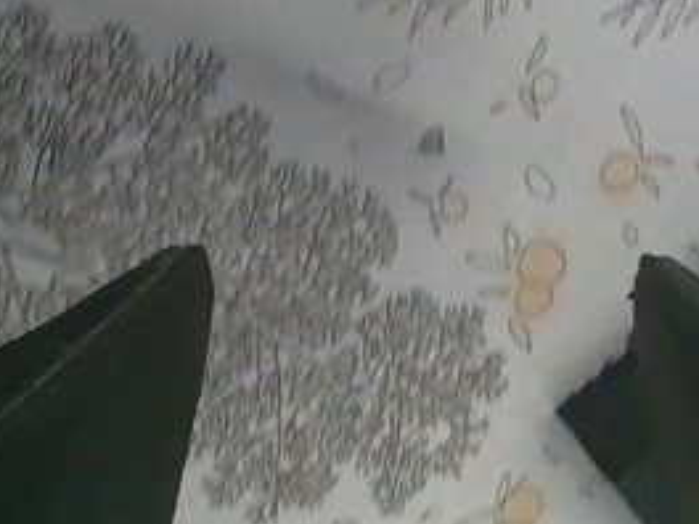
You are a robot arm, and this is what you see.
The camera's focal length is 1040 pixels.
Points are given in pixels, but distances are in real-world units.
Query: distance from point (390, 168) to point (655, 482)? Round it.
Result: 3 in
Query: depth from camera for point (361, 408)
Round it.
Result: 8 in
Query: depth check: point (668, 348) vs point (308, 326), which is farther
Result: Point (308, 326)
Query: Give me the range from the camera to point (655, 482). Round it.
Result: 9 in
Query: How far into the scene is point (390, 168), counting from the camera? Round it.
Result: 7 in
